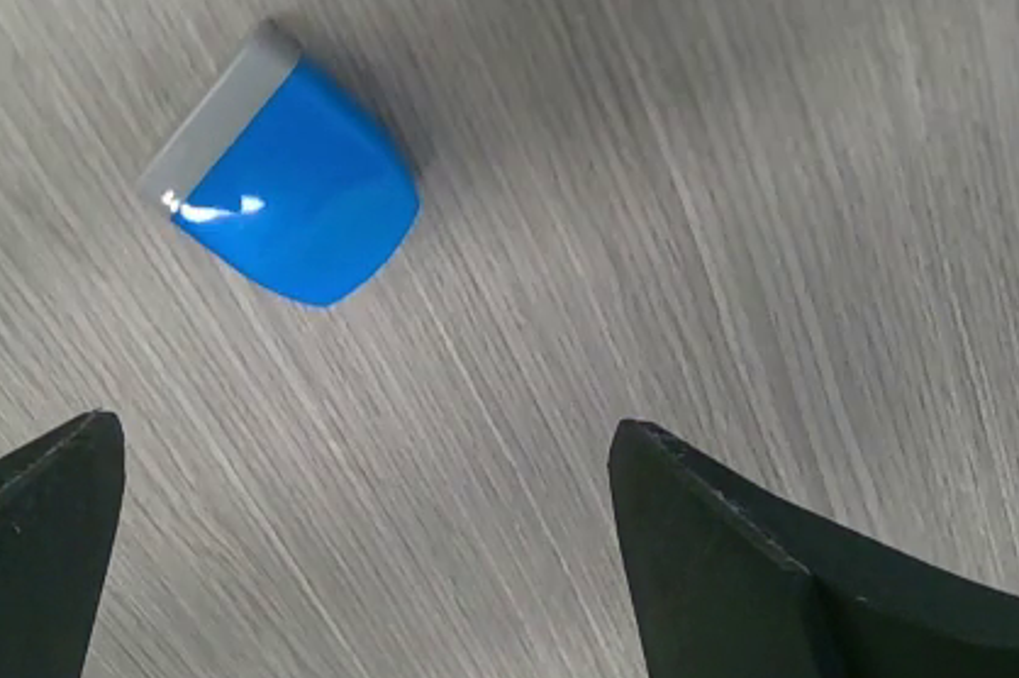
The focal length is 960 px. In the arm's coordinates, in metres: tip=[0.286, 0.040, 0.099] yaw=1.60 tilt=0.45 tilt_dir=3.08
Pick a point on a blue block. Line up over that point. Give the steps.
Blue block: at (281, 176)
Spot straight below the gripper: (354, 280)
Error right in the image ≈ -0.015 m
Error up in the image ≈ 0.024 m
Image right, in the arm's axes = (cos(yaw), sin(yaw)) = (cos(1.60), sin(1.60)) = (-0.029, 1.000)
Image up, in the arm's axes = (-sin(yaw), cos(yaw)) = (-1.000, -0.029)
Move = error right × image right + error up × image up = -0.015 × (-0.029, 1.000) + 0.024 × (-1.000, -0.029) = (-0.024, -0.016) m
Goal = tip + move = (0.286, 0.040) + (-0.024, -0.016) = (0.262, 0.024) m
Length of the move = √((-0.024)² + (-0.016)²) = 0.029 m
Lined up already (within 0.02 m)? 0.029 ≥ 0.02, so no
